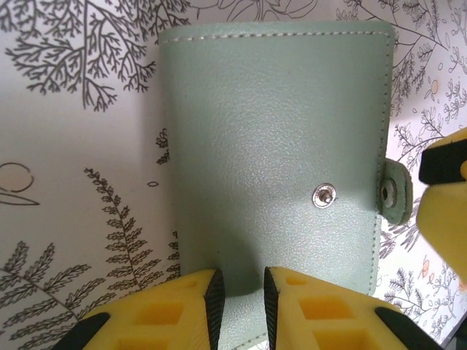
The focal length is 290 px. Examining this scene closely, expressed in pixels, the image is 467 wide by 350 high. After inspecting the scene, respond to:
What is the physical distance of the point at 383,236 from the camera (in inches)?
6.77

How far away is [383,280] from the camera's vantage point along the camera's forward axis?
181 millimetres

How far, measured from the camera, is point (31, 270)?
71mm

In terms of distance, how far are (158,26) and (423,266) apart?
0.24 meters

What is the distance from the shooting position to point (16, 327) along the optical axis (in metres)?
0.07

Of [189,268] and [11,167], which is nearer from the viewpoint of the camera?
[11,167]

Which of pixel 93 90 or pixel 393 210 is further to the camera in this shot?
pixel 393 210

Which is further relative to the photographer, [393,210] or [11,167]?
[393,210]

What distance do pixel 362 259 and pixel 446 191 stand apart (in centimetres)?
4.3

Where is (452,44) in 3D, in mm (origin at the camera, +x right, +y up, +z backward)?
(142, 86, -185)

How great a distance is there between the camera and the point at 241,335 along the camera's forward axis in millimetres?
102

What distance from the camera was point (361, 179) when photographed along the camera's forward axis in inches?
3.82

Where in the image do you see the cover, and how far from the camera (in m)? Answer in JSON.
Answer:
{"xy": [277, 146], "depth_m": 0.083}

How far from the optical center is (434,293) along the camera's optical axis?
0.780ft

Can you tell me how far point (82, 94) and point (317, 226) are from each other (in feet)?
0.26

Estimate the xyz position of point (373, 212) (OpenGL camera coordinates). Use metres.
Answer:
(0.050, -0.013, -0.103)

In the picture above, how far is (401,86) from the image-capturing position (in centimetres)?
15.8

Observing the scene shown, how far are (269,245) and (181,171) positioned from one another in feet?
0.13
